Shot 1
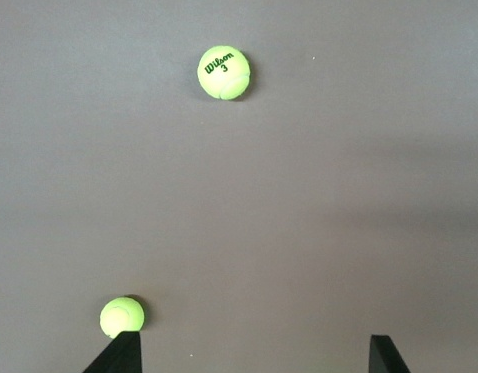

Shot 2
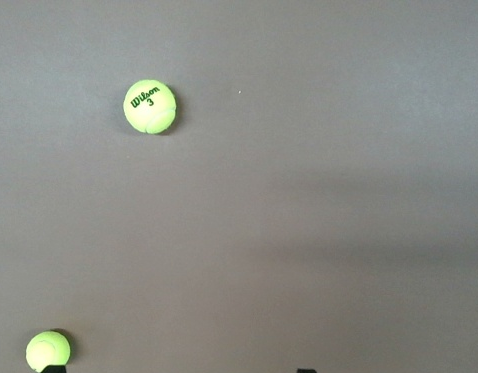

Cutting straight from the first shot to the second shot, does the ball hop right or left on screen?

Left

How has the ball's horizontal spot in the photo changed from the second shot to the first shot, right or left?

Right

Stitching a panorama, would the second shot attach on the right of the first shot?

Yes

